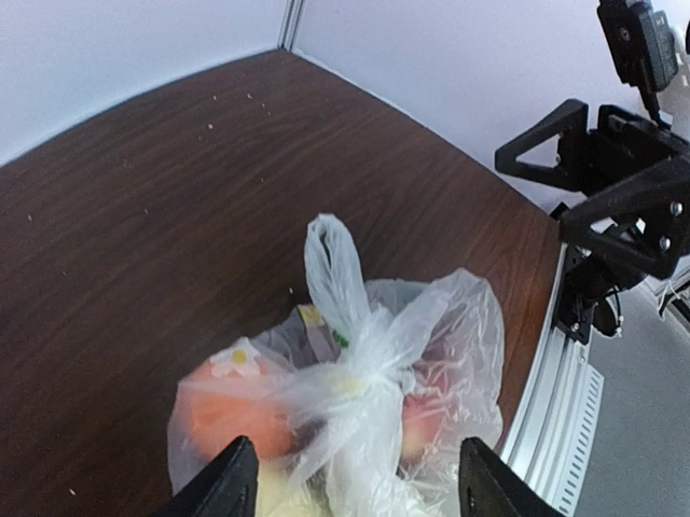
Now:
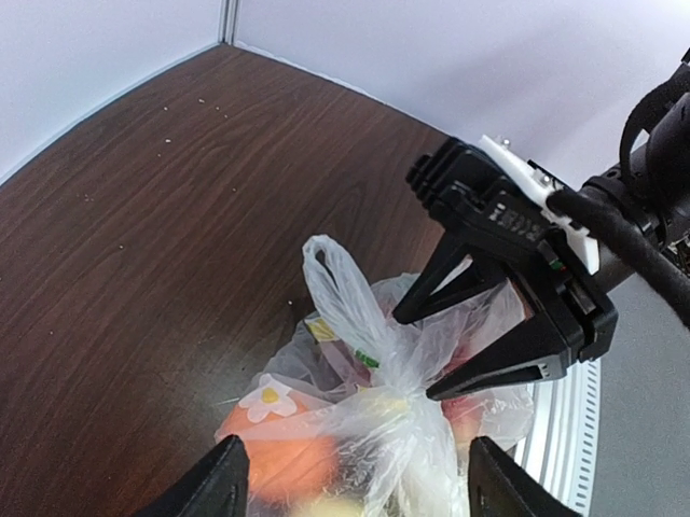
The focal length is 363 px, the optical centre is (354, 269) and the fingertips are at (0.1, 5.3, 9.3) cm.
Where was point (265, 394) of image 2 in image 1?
[236, 355]
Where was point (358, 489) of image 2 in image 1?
[289, 458]
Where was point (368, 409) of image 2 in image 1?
[318, 382]
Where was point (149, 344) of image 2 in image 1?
[150, 301]
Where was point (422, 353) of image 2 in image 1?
[391, 341]
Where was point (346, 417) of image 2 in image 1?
[297, 386]
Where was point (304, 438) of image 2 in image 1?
[252, 399]
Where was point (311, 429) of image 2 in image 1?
[261, 391]
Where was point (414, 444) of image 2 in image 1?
[354, 428]
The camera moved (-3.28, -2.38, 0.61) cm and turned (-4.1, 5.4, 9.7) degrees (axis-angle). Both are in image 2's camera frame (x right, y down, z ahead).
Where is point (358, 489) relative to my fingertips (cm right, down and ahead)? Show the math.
Same point in image 1: (289, 458)
Lens distortion: large, but it has little effect on this depth
Corrected for the turn = (289, 458) rotated by (4.1, -5.4, -9.7) degrees = (286, 440)
Parallax in x = 286 − 358 = -72 px
Pixels from centre = 286 − 354 = -68 px
Depth = (focal length × move right − pixels from centre × move ahead) ÷ parallax = (363 × (-3.28) − (-68) × 0.61) ÷ (-72) = (-1190.64 − (-41.48)) ÷ (-72) = -1149.16 ÷ (-72) = 16.0 cm
Right of the camera ≈ 0.2 cm
Down from the camera ≈ 11.1 cm
From the fingertips = (right, down, depth) − fingertips = (0.2, 11.1, 16.0) − (0.1, 5.3, 9.3) = (0.1, 5.8, 6.7) cm
Between the fingers? no
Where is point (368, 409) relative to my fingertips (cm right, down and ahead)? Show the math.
Same point in image 1: (318, 382)
Lens distortion: small
Corrected for the turn = (318, 382) rotated by (4.1, -5.4, -9.7) degrees = (302, 363)
Parallax in x = 302 − 368 = -66 px
Pixels from centre = 302 − 354 = -52 px
Depth = (focal length × move right − pixels from centre × move ahead) ÷ parallax = (363 × (-3.28) − (-52) × 0.61) ÷ (-66) = (-1190.64 − (-31.72)) ÷ (-66) = -1158.92 ÷ (-66) = 17.6 cm
Right of the camera ≈ 0.7 cm
Down from the camera ≈ 7.2 cm
From the fingertips = (right, down, depth) − fingertips = (0.7, 7.2, 17.6) − (0.1, 5.3, 9.3) = (0.6, 1.9, 8.3) cm
Between the fingers? no
